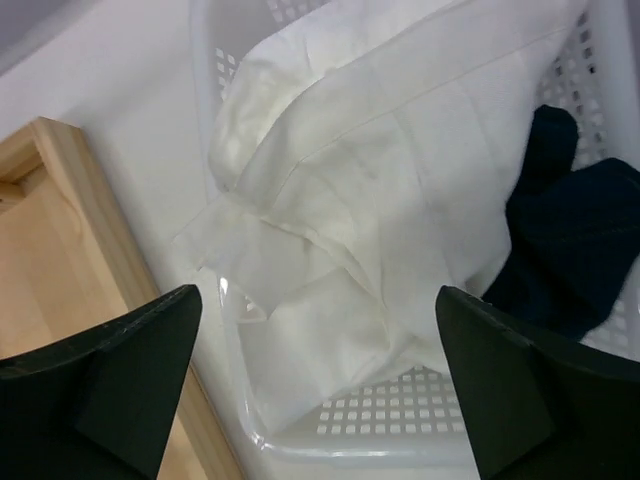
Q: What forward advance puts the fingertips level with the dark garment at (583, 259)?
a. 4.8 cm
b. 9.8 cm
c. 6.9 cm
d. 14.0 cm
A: c
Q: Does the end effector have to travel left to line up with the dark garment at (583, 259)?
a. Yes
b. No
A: b
